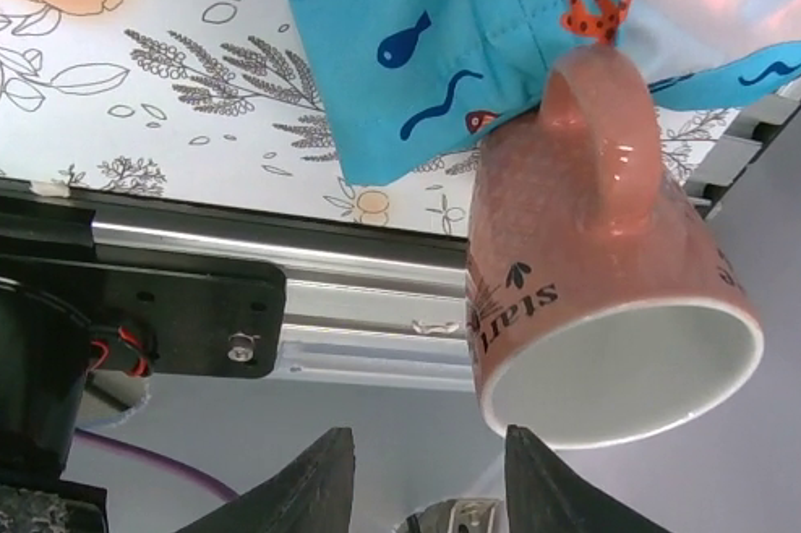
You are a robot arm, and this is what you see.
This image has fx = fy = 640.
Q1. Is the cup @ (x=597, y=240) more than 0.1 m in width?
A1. no

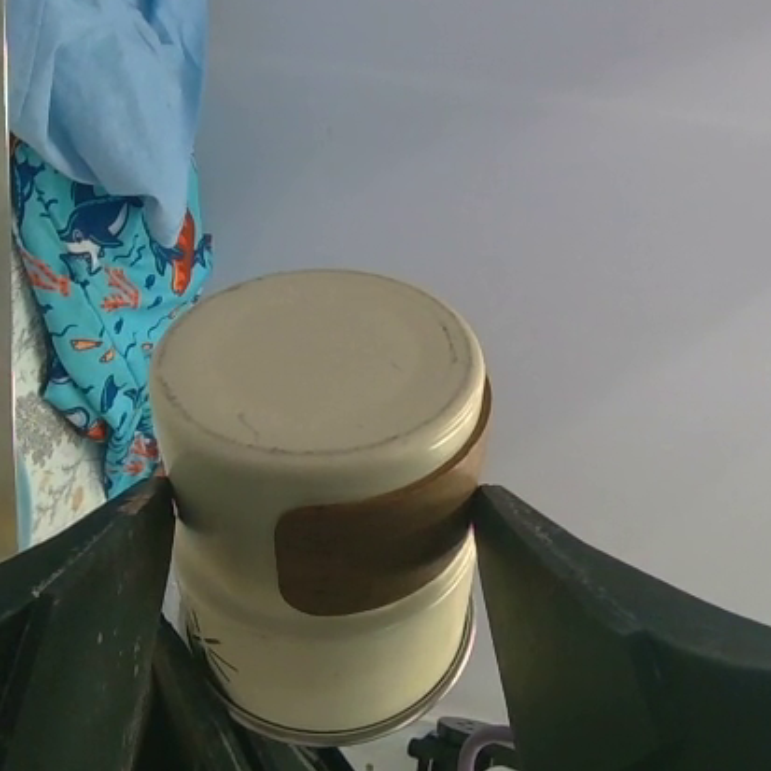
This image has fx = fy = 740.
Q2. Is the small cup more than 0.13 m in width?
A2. no

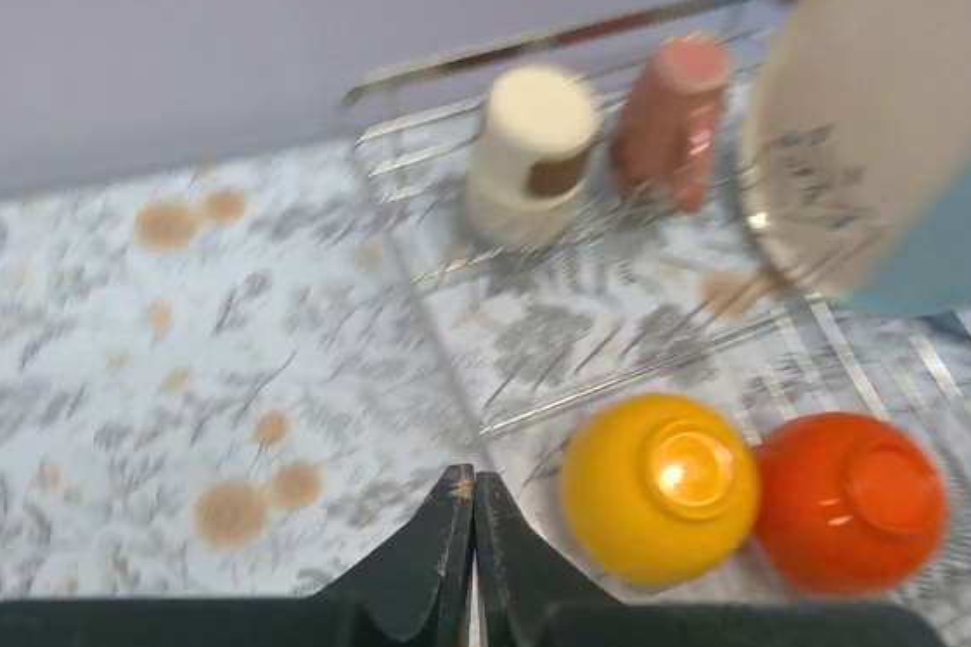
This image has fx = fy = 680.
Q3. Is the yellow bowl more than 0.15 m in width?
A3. no

